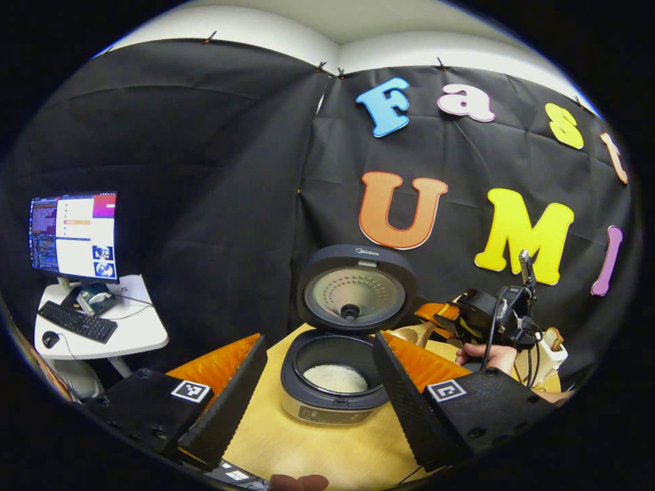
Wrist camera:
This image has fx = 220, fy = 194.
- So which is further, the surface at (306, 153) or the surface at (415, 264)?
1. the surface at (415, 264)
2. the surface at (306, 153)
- 2
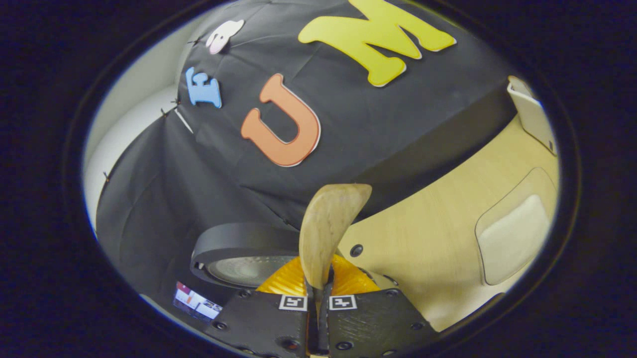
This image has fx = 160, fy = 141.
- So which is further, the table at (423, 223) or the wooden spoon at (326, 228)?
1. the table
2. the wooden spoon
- 1
